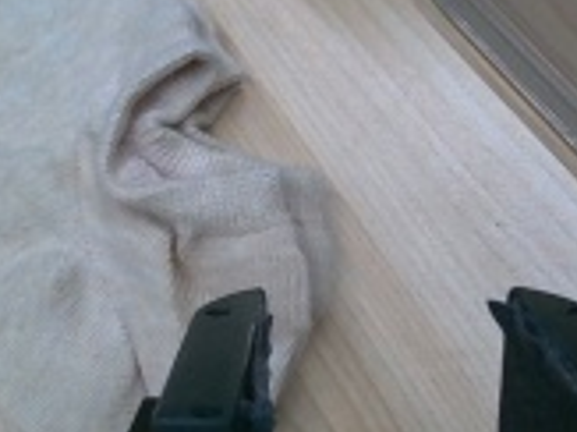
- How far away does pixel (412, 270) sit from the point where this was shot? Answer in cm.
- It's roughly 16.4 centimeters from the lens.
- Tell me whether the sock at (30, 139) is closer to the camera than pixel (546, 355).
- no
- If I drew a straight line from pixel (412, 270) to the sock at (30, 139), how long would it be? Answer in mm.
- The distance is about 93 millimeters.
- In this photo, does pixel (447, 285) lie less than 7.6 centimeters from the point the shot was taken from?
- no
